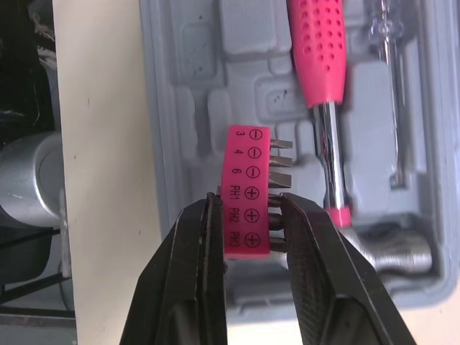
Prompt: The pink bit holder: how wide?
Response: 1.7 centimetres.

Prompt: Estimate the actual length of the pink bit holder.
Response: 4.8 centimetres.

Prompt: How far off is the pink bit holder from whoever took this picture?
Response: 9.9 centimetres.

